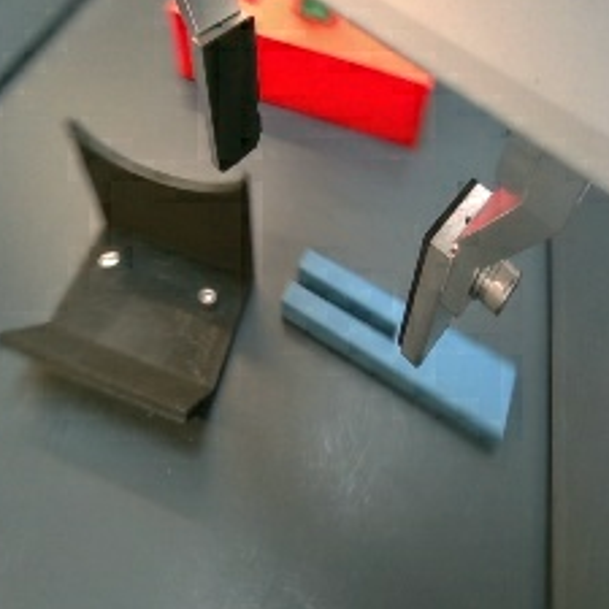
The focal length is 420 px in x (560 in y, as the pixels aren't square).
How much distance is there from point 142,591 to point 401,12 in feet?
0.767

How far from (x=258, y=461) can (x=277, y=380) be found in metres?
0.042

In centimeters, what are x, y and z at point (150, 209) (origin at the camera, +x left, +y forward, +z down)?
(10.6, 28.8, -4.9)

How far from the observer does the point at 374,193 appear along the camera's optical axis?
35.2 centimetres

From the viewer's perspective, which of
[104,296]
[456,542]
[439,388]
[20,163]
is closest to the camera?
[456,542]

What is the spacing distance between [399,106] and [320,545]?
0.874 feet

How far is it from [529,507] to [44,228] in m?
0.364

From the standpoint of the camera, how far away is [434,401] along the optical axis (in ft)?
0.859

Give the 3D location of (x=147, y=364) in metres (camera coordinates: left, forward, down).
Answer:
(0.100, 0.266, 0.028)

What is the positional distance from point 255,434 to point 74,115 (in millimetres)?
286

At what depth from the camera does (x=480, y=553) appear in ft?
0.769

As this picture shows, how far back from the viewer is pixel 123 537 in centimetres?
22.9

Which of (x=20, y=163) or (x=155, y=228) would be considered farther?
(x=20, y=163)

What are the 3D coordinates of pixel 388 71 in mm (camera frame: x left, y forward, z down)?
(-68, 342, -141)

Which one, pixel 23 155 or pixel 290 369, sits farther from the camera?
pixel 23 155

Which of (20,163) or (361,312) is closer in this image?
(361,312)

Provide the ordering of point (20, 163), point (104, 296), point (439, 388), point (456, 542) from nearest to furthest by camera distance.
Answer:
1. point (456, 542)
2. point (439, 388)
3. point (104, 296)
4. point (20, 163)

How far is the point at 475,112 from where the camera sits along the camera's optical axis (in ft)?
1.329

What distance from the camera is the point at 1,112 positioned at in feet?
1.229

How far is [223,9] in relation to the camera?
13.8 centimetres

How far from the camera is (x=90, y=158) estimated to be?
0.895 feet

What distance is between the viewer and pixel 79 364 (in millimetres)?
234

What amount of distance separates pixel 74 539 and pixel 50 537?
0.54 inches
